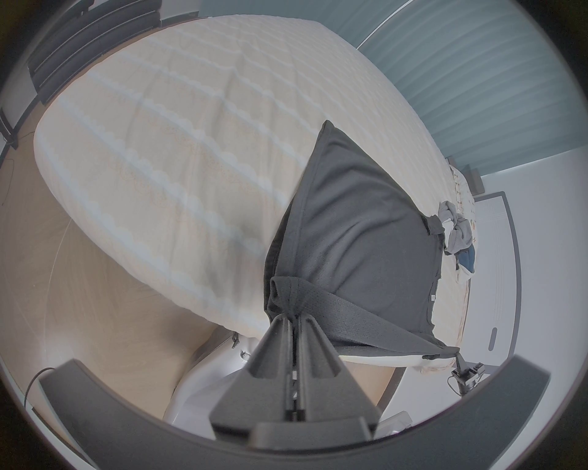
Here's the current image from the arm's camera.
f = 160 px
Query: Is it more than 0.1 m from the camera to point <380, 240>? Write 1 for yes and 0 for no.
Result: 1
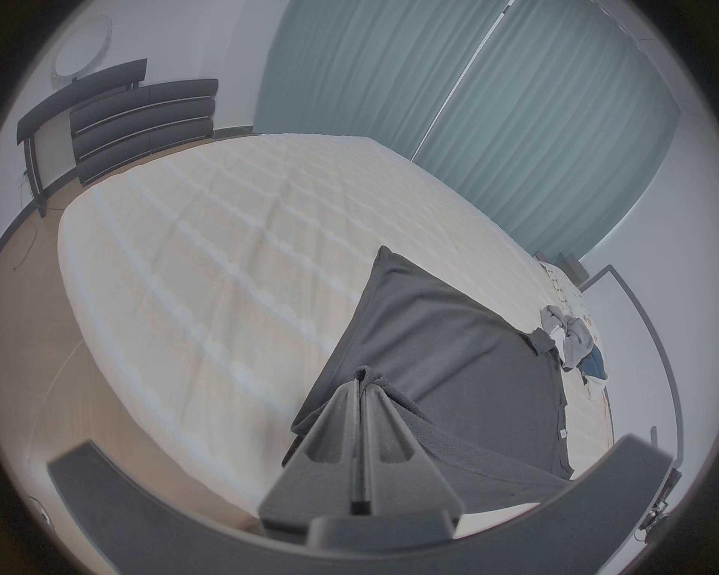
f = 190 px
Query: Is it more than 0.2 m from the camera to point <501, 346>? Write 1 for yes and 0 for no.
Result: 1
